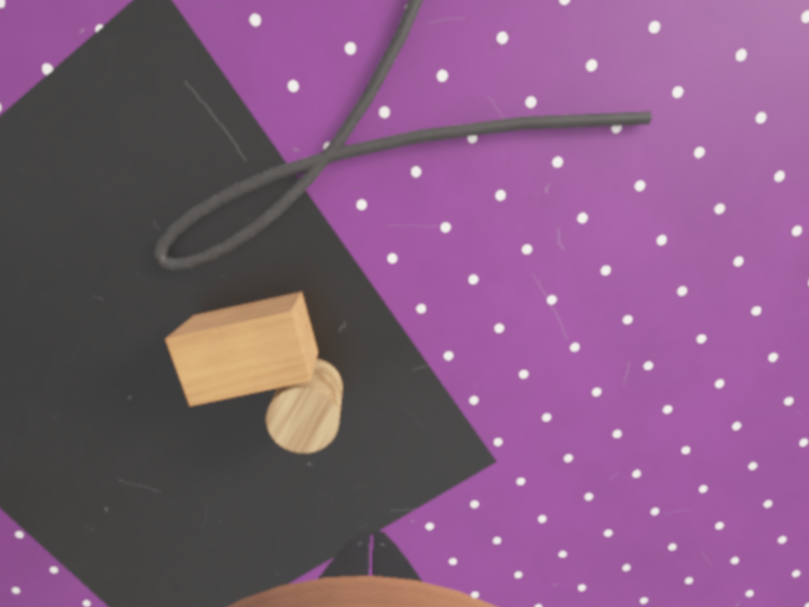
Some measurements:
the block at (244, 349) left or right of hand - left
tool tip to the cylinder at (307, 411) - 11.5 cm
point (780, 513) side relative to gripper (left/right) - right
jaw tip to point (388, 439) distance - 16.3 cm
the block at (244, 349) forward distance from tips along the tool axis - 10.9 cm
